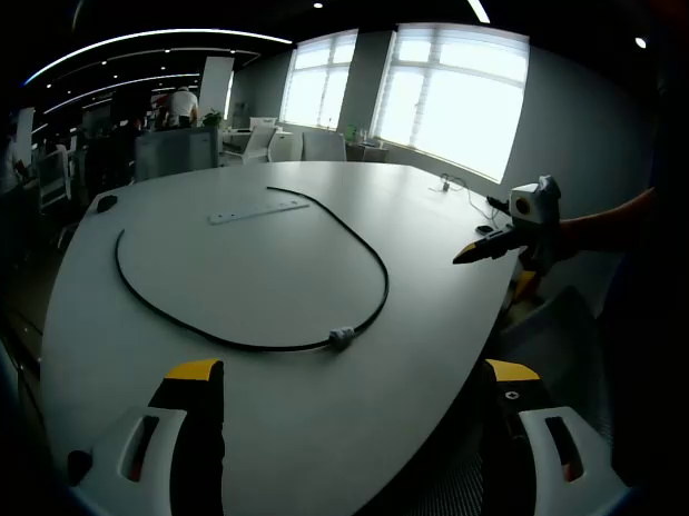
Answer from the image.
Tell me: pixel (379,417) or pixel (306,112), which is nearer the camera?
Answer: It looks like pixel (379,417) is nearer.
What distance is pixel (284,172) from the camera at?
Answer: 0.991 m or so.
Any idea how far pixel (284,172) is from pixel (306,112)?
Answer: That's roughly 3.793 m.
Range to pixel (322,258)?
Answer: It's 0.456 m away.
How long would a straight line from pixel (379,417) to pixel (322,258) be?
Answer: I'd say 0.310 m.
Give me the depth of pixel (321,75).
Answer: Pixel (321,75) sits about 3.369 m away.
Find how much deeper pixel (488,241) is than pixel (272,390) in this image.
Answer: Around 0.084 m, I think.
